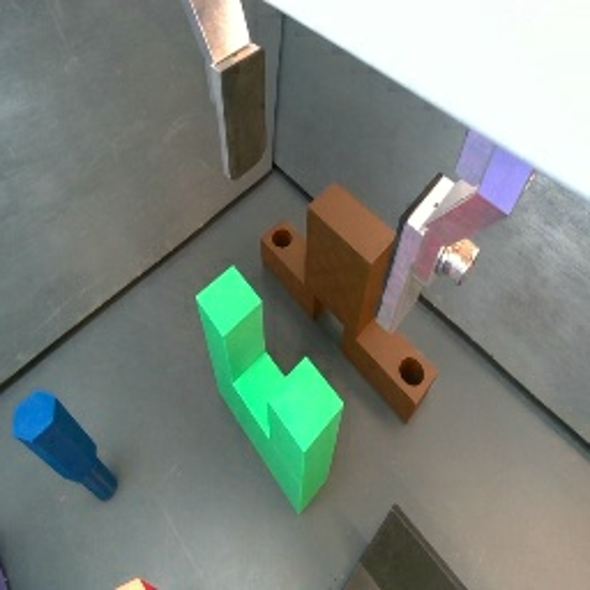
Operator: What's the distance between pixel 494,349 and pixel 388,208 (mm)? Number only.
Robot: 138
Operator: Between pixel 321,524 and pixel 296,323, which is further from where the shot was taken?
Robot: pixel 296,323
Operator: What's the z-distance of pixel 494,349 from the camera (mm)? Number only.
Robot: 314
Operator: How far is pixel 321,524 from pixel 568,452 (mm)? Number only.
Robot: 202
